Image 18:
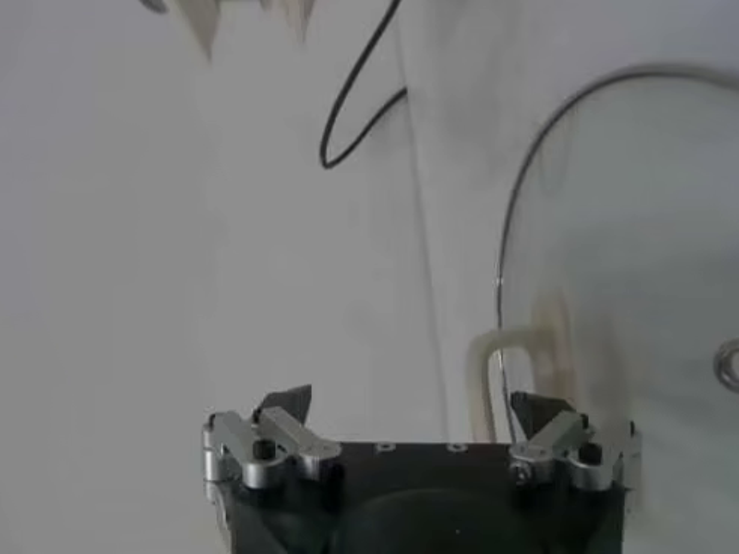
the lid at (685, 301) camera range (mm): 186
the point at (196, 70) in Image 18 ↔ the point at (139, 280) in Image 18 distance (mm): 255
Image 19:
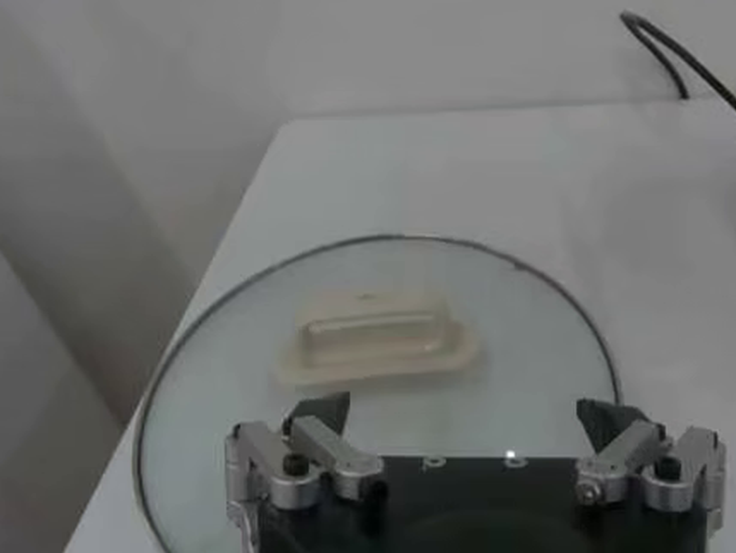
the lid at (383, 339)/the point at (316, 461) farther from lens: lid at (383, 339)
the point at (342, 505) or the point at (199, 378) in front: point at (342, 505)
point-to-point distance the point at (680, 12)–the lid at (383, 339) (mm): 481
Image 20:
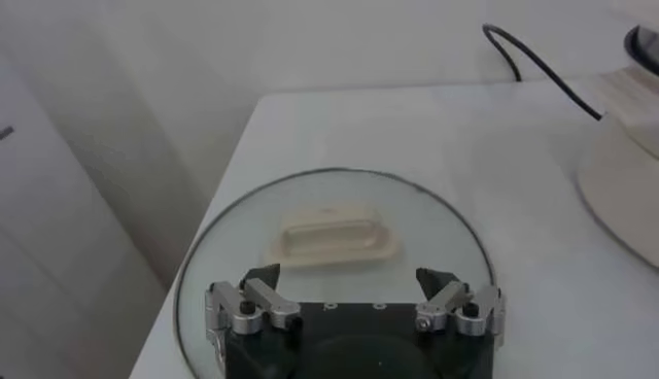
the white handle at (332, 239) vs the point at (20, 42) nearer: white handle at (332, 239)
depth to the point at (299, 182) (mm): 406
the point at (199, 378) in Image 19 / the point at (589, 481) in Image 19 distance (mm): 286
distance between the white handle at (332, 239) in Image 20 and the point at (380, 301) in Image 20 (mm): 67
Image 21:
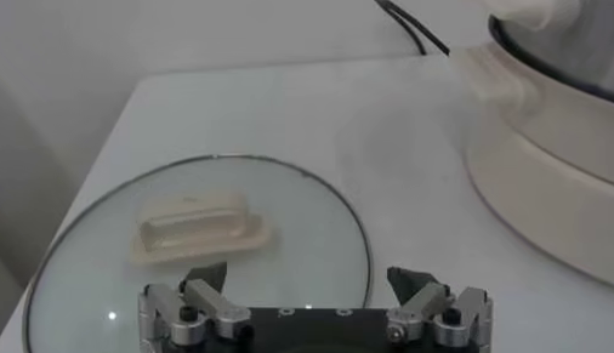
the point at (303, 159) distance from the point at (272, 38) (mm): 248
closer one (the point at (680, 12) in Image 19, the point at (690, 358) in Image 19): point at (690, 358) in Image 19
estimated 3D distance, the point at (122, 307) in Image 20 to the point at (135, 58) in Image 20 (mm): 464
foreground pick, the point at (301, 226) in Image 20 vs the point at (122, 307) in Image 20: point at (301, 226) in Image 20
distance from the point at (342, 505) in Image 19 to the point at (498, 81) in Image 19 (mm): 543
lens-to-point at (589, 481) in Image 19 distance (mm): 142
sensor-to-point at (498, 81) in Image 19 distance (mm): 595
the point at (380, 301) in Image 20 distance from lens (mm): 289
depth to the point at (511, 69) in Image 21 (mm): 305
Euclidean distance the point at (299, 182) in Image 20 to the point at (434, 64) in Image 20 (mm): 332
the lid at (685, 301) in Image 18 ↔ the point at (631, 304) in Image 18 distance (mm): 31
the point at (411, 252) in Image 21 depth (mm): 352
